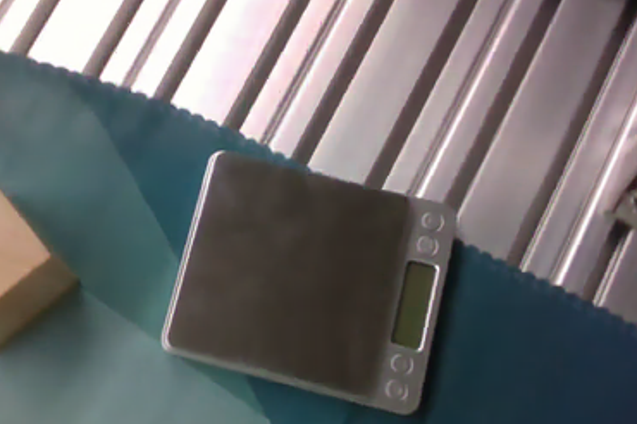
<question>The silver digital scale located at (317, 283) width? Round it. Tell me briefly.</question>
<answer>12 cm</answer>
